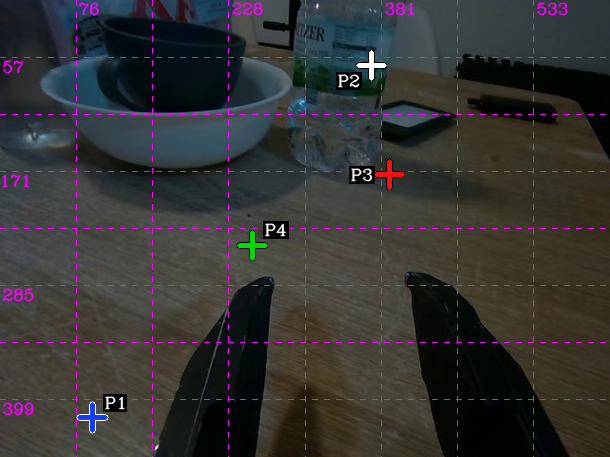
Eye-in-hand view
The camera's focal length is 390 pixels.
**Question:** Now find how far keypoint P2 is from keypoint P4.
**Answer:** Approximately 14.0 cm.

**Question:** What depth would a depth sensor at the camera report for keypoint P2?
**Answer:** Approximately 24.7 cm.

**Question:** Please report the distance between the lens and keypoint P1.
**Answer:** Approximately 12.4 cm.

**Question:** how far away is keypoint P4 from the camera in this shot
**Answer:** Approximately 20.8 cm.

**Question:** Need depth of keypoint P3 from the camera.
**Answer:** Approximately 29.8 cm.

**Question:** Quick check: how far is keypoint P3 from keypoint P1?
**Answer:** Approximately 24.1 cm.

